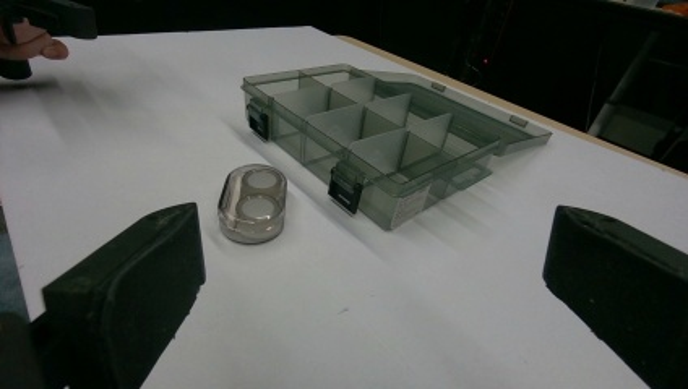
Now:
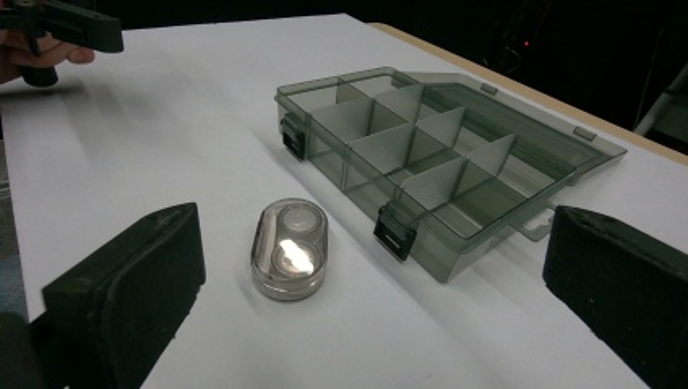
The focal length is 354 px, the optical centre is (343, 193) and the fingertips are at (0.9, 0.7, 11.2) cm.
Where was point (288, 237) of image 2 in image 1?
[251, 193]
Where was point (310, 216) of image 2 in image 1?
[272, 178]
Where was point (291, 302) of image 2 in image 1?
[254, 245]
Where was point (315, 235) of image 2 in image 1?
[275, 191]
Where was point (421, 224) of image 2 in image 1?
[366, 178]
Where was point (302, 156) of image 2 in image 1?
[266, 137]
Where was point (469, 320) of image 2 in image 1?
[409, 257]
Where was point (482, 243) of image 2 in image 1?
[417, 192]
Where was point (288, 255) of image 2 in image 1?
[250, 205]
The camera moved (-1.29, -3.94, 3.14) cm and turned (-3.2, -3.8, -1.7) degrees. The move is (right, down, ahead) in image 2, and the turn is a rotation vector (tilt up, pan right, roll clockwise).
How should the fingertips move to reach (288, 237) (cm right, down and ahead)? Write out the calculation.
Match in image 1: (251, 193)
Lens distortion: small
Without the rotation = (251, 193) rotated by (3.2, 3.8, 1.7) degrees = (276, 171)
Disparity in y = 171 - 237 = -66 px
Pixels from centre = 171 - 193 = -22 px
Depth = (focal length · move down - pixels from centre · move ahead) / disparity = (354 · (-3.94) - (-22) · 3.14) / (-66) = (-1394.76 - (-69.08)) / (-66) = -1325.68 / (-66) = 20.1 cm
Right of the camera = (x - centre x) · depth / focal length = (288 - 343) · 20.1 / 354 = -3.1 cm
Down from the camera = (y - centre y) · depth / focal length = (237 - 193) · 20.1 / 354 = 2.5 cm
From the fingertips = (right, down, depth) - fingertips = (-3.1, 2.5, 20.1) - (0.9, 0.7, 11.2) = (-4.0, 1.8, 8.9) cm
If I closed now, would that point be between the fingertips? no
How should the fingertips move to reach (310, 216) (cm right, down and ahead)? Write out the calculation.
Match in image 1: (272, 178)
Lens distortion: small
Without the rotation = (272, 178) rotated by (3.2, 3.8, 1.7) degrees = (297, 157)
Disparity in y = 157 - 216 = -59 px
Pixels from centre = 157 - 193 = -36 px
Depth = (focal length · move down - pixels from centre · move ahead) / disparity = (354 · (-3.94) - (-36) · 3.14) / (-59) = (-1394.76 - (-113.04)) / (-59) = -1281.72 / (-59) = 21.7 cm
Right of the camera = (x - centre x) · depth / focal length = (310 - 343) · 21.7 / 354 = -2.0 cm
Down from the camera = (y - centre y) · depth / focal length = (216 - 193) · 21.7 / 354 = 1.4 cm
From the fingertips = (right, down, depth) - fingertips = (-2.0, 1.4, 21.7) - (0.9, 0.7, 11.2) = (-2.9, 0.7, 10.5) cm
If I closed now, would that point be between the fingertips? no
